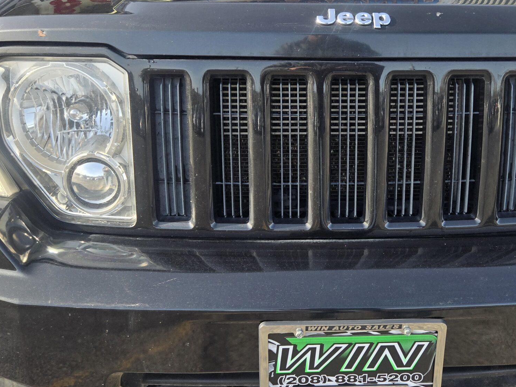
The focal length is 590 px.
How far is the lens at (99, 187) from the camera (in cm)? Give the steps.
Endpoints: (64, 183), (126, 183)
True size ≈ 11.9 cm
Size in pixels = 126 − 64 = 62 px
Depth = focal length × true size / size in pixels = 590 × 11.9 / 62 = 113.2 cm
